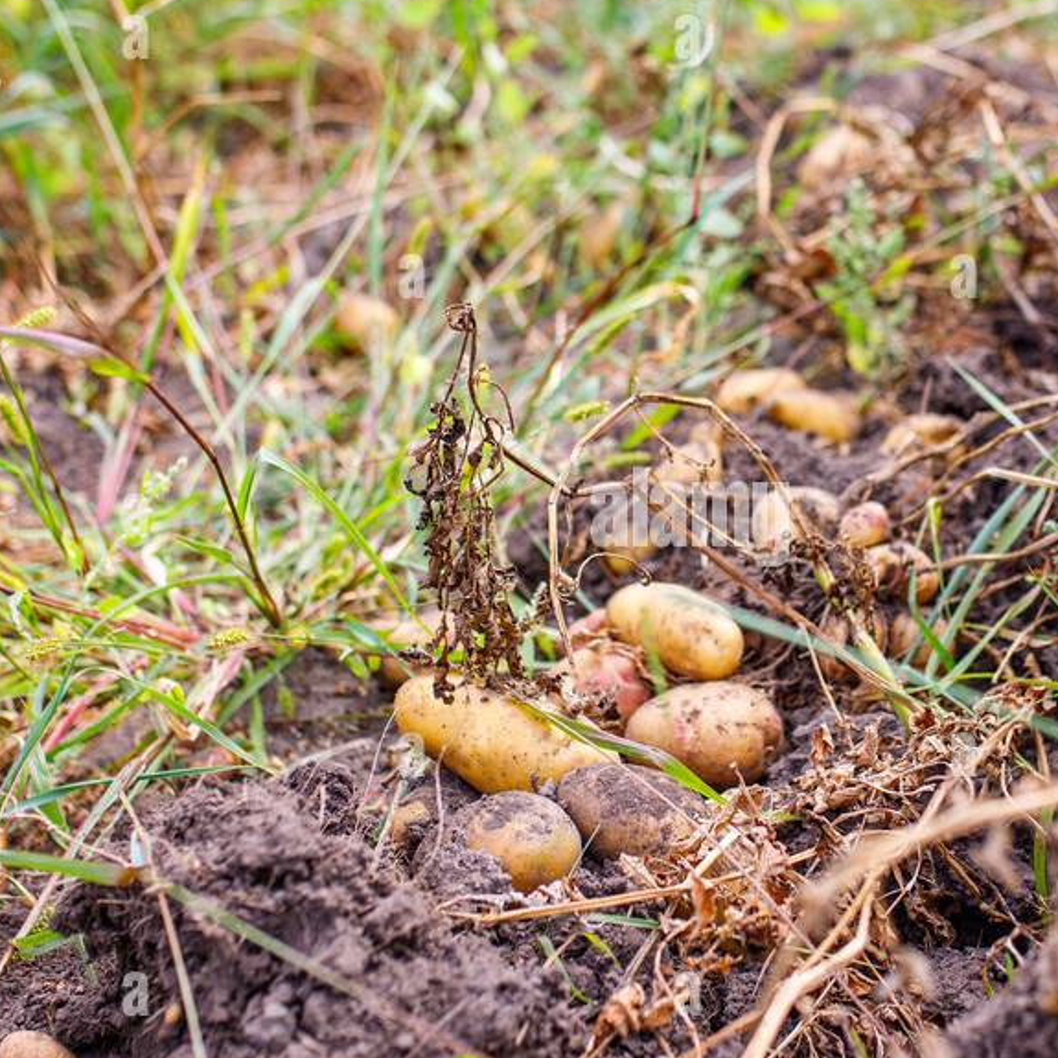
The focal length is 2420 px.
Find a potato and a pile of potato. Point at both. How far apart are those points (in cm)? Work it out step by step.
Potato: at (488, 735), depth: about 100.7 cm
Pile of potato: at (655, 654), depth: about 105.2 cm
Offset in the image plane: about 7.7 cm
Depth offset = 105.2 - 100.7 = 4.5 cm
Total distance = sqrt(offset in the image plane^2 + depth offset^2) = sqrt(7.7^2 + 4.5^2) = 8.9 cm
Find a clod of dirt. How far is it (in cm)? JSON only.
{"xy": [291, 985], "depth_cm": 87.8}
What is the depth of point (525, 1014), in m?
0.884
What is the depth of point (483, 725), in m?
1.007
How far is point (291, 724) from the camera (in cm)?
108.5
